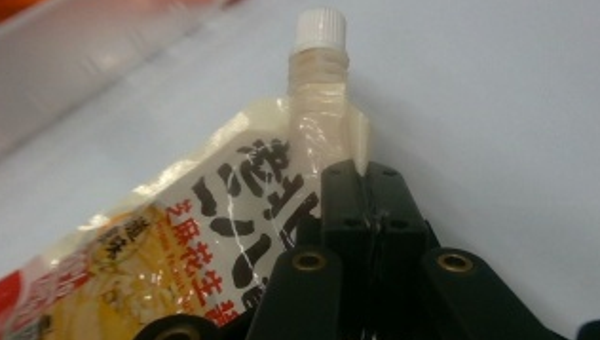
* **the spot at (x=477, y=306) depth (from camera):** 6.0 cm
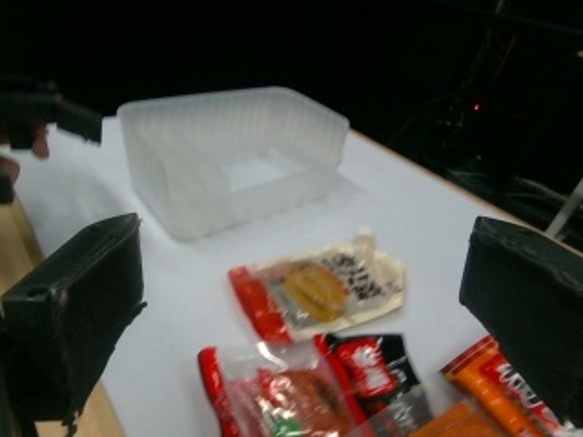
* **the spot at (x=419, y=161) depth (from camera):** 176.2 cm
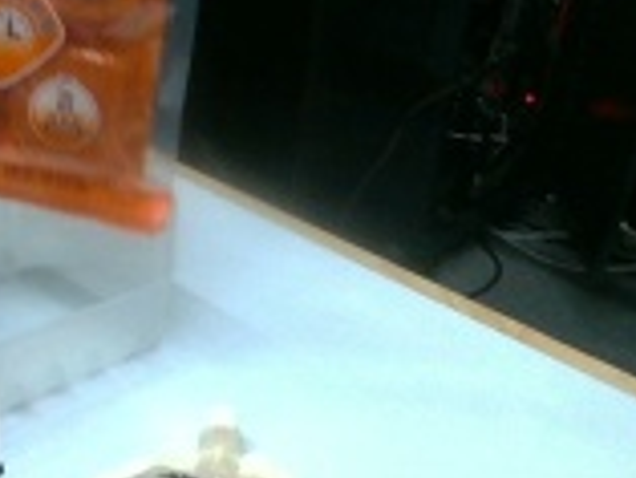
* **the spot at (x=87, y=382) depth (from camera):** 47.0 cm
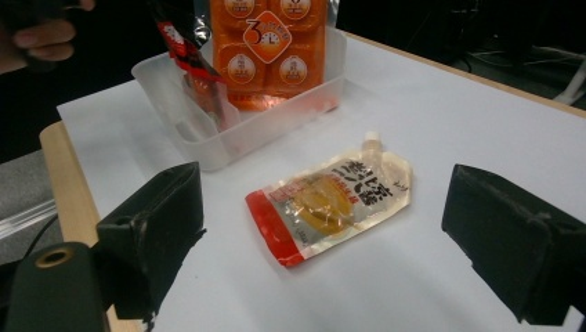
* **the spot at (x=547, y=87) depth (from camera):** 145.6 cm
